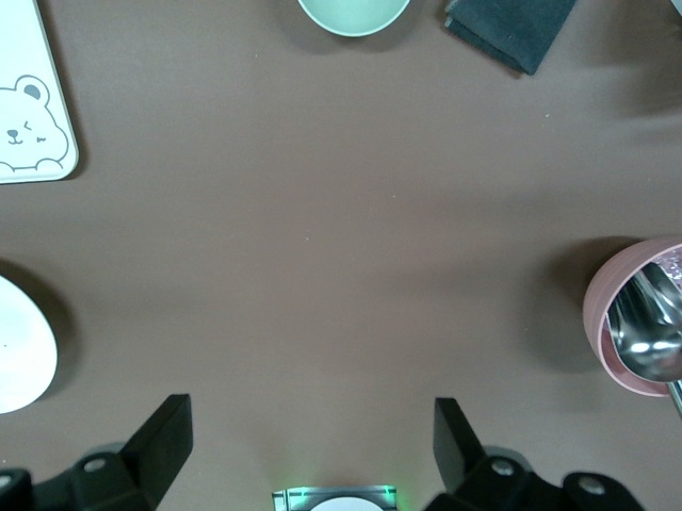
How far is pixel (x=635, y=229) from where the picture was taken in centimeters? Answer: 50.8
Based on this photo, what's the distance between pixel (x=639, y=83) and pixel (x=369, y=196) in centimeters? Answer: 32.4
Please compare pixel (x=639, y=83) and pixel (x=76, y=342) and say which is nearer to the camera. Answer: pixel (x=639, y=83)
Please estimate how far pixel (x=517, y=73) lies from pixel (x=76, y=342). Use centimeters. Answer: 64.0
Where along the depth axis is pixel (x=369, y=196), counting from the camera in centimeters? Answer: 49.0
